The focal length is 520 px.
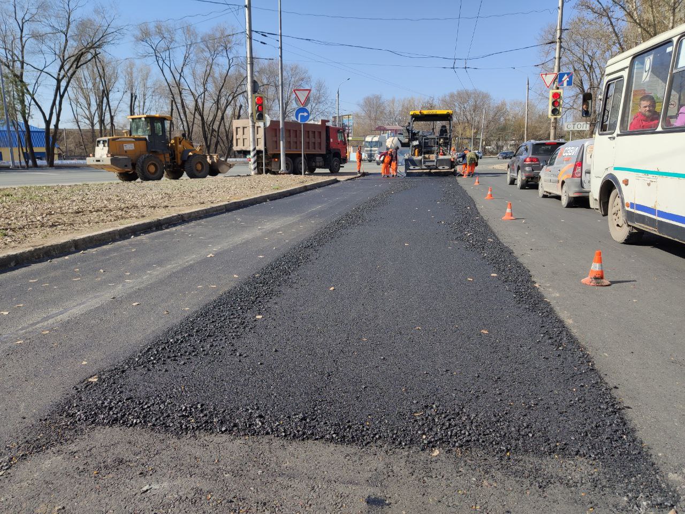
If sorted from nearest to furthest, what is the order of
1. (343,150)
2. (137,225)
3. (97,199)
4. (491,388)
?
(491,388) → (137,225) → (97,199) → (343,150)

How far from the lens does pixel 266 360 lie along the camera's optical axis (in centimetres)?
380

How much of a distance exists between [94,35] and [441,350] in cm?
5136

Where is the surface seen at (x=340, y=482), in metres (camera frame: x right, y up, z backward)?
(-0.01, -1.07, -2.47)

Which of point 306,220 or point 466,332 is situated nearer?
point 466,332

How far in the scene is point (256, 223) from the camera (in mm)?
10555

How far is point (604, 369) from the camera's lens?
12.1 feet

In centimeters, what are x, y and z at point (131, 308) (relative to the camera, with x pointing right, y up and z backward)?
(-203, -50, -502)

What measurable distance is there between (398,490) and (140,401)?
5.55 ft

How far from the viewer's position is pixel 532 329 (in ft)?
14.5

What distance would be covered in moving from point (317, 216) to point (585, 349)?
321 inches

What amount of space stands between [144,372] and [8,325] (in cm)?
181

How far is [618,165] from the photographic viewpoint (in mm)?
8133

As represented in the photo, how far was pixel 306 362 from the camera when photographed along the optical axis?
12.3ft

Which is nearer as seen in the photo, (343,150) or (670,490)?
(670,490)

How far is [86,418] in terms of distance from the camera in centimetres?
301

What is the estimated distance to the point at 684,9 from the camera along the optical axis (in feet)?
62.7

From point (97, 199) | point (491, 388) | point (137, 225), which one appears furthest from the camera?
point (97, 199)

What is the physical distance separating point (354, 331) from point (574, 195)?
1021cm

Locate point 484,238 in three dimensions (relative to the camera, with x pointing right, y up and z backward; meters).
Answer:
(2.34, 0.30, -8.61)

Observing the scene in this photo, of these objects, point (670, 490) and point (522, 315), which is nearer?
point (670, 490)

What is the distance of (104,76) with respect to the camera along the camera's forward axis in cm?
6191

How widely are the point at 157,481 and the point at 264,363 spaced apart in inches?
52.7
